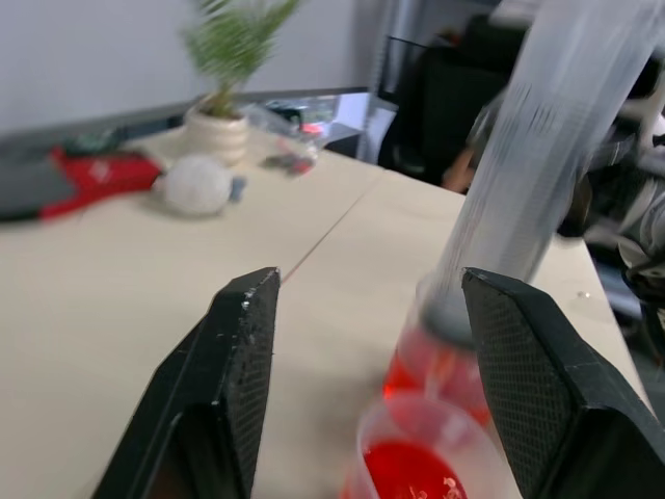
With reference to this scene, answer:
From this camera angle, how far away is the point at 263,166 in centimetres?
68.1

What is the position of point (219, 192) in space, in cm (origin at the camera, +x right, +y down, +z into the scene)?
(-13.3, -6.8, 48.8)

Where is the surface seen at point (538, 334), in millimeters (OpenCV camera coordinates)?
(34, 14, 68)

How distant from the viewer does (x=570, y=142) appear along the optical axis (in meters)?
0.193

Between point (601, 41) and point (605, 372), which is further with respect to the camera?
point (601, 41)

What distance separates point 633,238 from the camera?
10.21 inches

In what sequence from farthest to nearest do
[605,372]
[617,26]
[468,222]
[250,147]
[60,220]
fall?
1. [250,147]
2. [60,220]
3. [468,222]
4. [617,26]
5. [605,372]

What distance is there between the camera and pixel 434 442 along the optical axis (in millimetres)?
233

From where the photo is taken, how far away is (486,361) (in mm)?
88

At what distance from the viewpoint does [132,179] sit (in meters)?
0.512

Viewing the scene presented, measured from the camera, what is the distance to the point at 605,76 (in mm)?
180

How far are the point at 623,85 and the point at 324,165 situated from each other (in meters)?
0.597

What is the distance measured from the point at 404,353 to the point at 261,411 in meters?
0.219

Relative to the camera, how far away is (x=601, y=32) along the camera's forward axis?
0.176 m

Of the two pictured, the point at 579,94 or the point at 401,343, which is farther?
the point at 401,343

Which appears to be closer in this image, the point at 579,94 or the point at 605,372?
the point at 605,372

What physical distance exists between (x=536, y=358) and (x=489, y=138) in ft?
0.577

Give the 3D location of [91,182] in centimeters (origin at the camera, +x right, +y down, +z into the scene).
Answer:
(-28.4, -8.1, 48.3)

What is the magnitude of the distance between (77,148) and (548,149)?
0.558 meters

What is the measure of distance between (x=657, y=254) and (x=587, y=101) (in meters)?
0.142

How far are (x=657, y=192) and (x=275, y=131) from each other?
0.592 metres

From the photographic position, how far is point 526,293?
0.255ft

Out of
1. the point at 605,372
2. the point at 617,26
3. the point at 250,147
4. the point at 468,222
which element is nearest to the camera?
the point at 605,372
